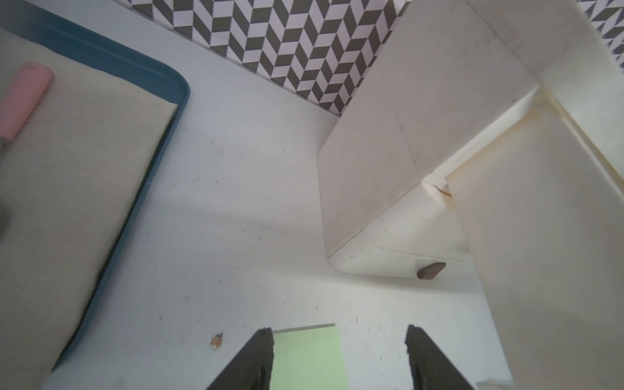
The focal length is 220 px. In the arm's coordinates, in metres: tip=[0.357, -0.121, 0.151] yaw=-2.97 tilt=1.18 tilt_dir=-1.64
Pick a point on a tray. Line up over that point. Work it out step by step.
Tray: pixel (83, 42)
Going straight down, the gripper lands at: (249, 355)
Gap right in the picture ≈ -0.237 m
Gap up in the picture ≈ 0.259 m
Picture right, in the arm's axes = (cos(yaw), sin(yaw)) = (cos(-2.97), sin(-2.97)) = (-0.985, -0.171)
Picture up, in the arm's axes = (-sin(yaw), cos(yaw)) = (0.171, -0.985)
Move = gap right × picture right + gap up × picture up = -0.237 × (-0.985, -0.171) + 0.259 × (0.171, -0.985) = (0.278, -0.215) m
Target = tip + move = (0.357, -0.121) + (0.278, -0.215) = (0.635, -0.336) m
Length of the move = √(0.278² + (-0.215)²) = 0.351 m
Lined up to begin with (within 0.02 m)? 0.351 ≥ 0.02, so no
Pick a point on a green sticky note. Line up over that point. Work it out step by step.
Green sticky note: pixel (308, 366)
Going straight down, the gripper lands at: (249, 355)
Gap right in the picture ≈ 0.057 m
Gap up in the picture ≈ -0.006 m
Picture right, in the arm's axes = (cos(yaw), sin(yaw)) = (cos(-2.97), sin(-2.97)) = (-0.985, -0.171)
Picture up, in the arm's axes = (-sin(yaw), cos(yaw)) = (0.171, -0.985)
Move = gap right × picture right + gap up × picture up = 0.057 × (-0.985, -0.171) + (-0.006) × (0.171, -0.985) = (-0.057, -0.004) m
Target = tip + move = (0.357, -0.121) + (-0.057, -0.004) = (0.300, -0.125) m
Length of the move = √((-0.057)² + (-0.004)²) = 0.057 m
Lined up to begin with (within 0.02 m)? 0.057 ≥ 0.02, so no
